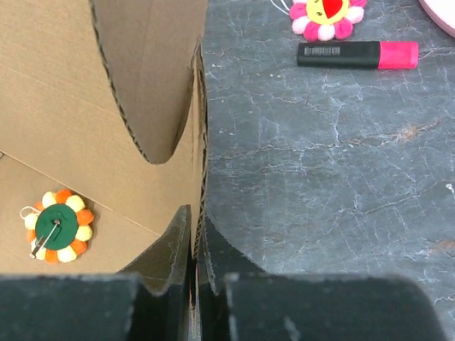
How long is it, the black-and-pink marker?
Roughly 105 mm
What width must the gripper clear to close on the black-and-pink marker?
Roughly 24 mm
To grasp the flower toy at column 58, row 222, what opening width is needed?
Roughly 65 mm
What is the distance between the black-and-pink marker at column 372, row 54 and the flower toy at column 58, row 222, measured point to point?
Roughly 326 mm
